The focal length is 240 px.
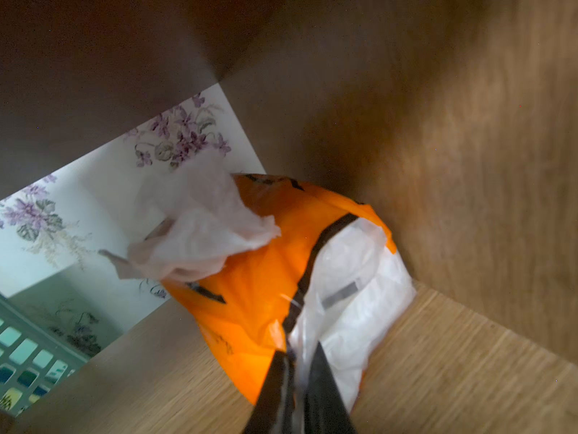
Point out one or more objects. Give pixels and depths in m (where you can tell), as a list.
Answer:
- shelf (471, 357): 0.101 m
- orange tissue pack (256, 286)

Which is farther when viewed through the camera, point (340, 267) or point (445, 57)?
point (340, 267)

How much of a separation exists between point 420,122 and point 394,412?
111 mm

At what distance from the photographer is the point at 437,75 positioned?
0.08 m

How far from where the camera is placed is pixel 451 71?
0.07 meters

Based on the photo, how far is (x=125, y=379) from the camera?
196 millimetres

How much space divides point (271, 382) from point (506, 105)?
99mm

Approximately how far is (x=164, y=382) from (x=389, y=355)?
153 mm

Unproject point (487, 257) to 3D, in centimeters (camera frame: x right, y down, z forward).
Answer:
(8.1, 1.5, 9.7)

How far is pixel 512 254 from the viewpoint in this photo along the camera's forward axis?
8.7 cm

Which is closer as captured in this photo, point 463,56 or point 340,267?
point 463,56

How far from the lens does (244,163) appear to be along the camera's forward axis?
31.9 cm

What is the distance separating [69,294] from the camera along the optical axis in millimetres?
343

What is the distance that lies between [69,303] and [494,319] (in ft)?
1.55

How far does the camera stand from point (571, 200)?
2.53 inches

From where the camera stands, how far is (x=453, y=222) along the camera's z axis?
0.10 meters

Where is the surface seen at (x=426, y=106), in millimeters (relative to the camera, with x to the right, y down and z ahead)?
(49, -37, 86)

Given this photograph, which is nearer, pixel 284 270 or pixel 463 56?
pixel 463 56
